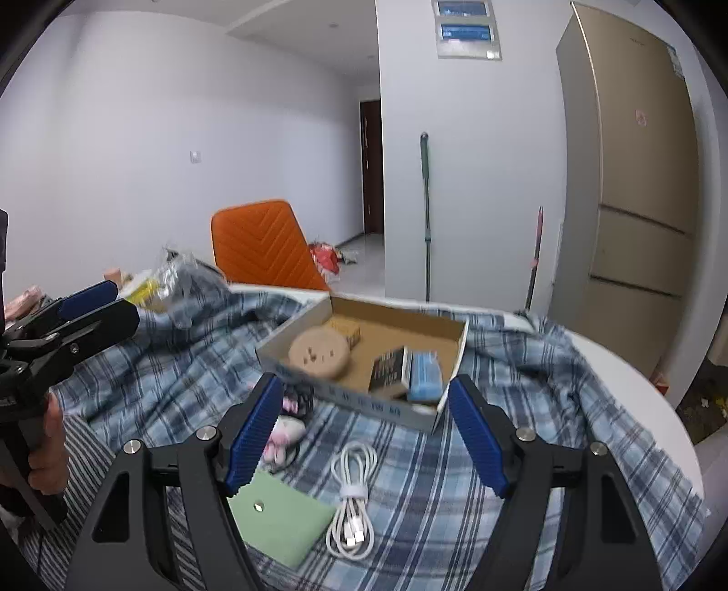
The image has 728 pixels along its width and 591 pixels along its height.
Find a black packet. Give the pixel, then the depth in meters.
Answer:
(387,366), 0.325 meters

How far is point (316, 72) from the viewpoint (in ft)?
7.98

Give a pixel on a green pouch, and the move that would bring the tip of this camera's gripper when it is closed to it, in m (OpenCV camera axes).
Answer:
[277,518], offset (-0.071, 0.140, 0.042)

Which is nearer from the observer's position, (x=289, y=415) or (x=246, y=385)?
(x=289, y=415)

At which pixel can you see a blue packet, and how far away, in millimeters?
[425, 375], 314 millimeters

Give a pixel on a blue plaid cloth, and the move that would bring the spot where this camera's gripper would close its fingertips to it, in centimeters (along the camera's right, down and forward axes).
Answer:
[181,368], offset (-25.7, 5.6, 20.0)

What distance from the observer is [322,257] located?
260.2 cm

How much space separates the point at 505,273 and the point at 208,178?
2.04 meters

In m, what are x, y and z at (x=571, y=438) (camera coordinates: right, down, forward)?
(0.212, 0.138, 0.200)

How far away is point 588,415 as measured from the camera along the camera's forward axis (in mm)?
204

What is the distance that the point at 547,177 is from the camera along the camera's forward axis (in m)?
1.03

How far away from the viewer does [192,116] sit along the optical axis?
52.93 inches

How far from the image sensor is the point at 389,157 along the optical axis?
1.31 m

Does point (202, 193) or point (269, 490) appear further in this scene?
point (202, 193)

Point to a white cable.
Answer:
(352, 496)

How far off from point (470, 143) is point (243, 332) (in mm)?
1296

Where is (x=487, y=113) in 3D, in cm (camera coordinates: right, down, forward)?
(60.0, -91.5, 102.0)

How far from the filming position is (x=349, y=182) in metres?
3.68

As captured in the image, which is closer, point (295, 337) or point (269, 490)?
point (269, 490)

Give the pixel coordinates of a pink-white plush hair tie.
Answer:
[283, 434]

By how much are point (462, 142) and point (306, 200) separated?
6.817 ft

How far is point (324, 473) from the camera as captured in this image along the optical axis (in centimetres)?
22.6

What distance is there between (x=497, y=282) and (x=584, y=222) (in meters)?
0.62
